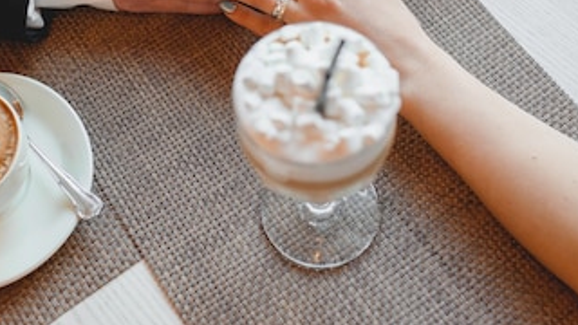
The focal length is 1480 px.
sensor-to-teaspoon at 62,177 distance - 0.893 m
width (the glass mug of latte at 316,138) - 0.083 m
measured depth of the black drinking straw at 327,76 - 0.790 m
